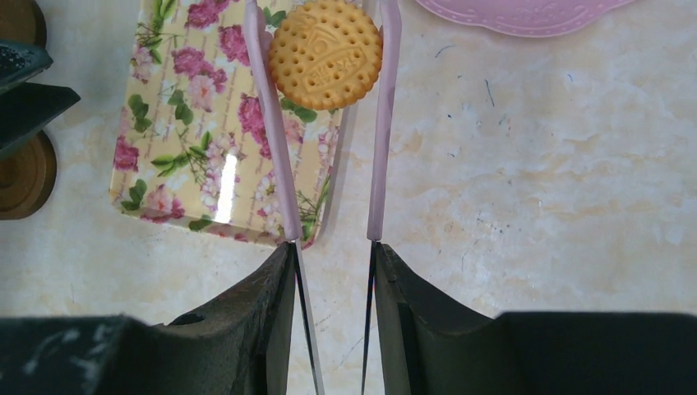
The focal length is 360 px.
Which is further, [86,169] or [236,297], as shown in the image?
[86,169]

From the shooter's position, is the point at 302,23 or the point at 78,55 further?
the point at 78,55

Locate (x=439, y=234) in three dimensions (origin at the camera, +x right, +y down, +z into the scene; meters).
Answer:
(0.079, 0.031, 0.311)

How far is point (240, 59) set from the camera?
335 millimetres

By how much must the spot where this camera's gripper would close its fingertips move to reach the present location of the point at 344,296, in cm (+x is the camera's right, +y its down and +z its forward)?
(0.0, 6.7, 17.4)

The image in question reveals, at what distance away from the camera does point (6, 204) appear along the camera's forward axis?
14.48 inches

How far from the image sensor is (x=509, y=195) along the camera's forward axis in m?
0.30

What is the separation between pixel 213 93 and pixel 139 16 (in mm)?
117

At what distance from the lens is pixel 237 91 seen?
0.34m

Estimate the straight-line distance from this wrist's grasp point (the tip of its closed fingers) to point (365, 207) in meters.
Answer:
0.17

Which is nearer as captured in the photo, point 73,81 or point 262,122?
point 262,122

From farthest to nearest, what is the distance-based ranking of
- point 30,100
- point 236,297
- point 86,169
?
1. point 86,169
2. point 30,100
3. point 236,297

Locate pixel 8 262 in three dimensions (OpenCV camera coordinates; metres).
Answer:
(-0.365, 0.068, 0.377)

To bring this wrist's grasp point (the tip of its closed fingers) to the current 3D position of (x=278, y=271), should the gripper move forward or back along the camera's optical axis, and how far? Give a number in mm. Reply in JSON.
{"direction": "back", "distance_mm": 43}

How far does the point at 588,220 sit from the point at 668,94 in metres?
0.12

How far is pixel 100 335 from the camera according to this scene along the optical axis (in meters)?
0.03

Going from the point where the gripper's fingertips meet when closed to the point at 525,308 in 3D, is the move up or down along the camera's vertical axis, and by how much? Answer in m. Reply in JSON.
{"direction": "down", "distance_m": 0.072}

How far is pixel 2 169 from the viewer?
0.37 metres

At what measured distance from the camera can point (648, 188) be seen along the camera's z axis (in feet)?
0.94

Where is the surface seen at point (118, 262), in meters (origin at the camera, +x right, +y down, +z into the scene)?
(-0.234, 0.064, 0.357)

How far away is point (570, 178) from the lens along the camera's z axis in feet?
0.97

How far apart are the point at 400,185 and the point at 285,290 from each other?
0.736ft

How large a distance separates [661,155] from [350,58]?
0.965 ft

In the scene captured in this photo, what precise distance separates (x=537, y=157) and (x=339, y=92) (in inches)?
9.05

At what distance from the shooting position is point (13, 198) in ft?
1.20

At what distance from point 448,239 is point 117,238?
326mm

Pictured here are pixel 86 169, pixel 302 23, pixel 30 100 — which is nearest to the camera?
pixel 302 23
